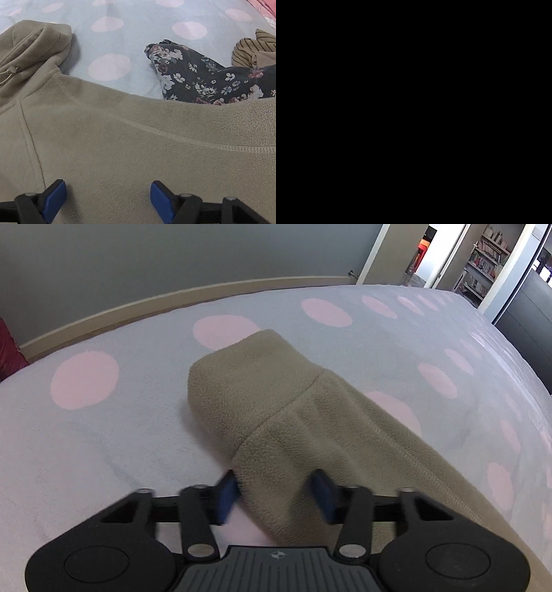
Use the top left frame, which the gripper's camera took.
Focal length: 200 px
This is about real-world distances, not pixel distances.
distance pixel column 209, row 20 and pixel column 270, row 62
A rough figure will do.
Answer:
about 20 cm
Between pixel column 267, row 40 and pixel column 209, row 20, which is further from where the shot was taken?
Answer:
pixel column 209, row 20
Need depth of pixel column 126, row 79 from the camera. A rough figure will do.
Answer:
about 31 cm
Which has the larger distance to the camera, pixel column 159, row 85 or pixel column 94, row 50?
Answer:
pixel column 94, row 50
I want the one farther from the camera, pixel column 270, row 62 or pixel column 229, row 25.
Answer:
pixel column 229, row 25
Estimate the distance that separates pixel column 267, row 40 and pixel column 229, row 25. A rough figure will do.
Answer:
about 12 cm
